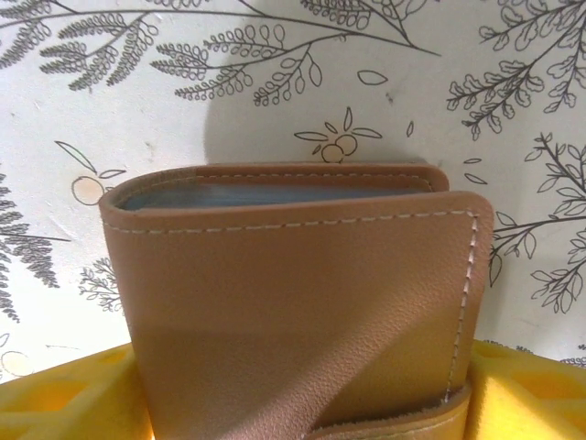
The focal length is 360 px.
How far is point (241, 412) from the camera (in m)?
0.066
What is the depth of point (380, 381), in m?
0.065
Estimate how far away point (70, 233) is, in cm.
9.6
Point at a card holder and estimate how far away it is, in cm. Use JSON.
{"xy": [302, 293], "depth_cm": 5.8}
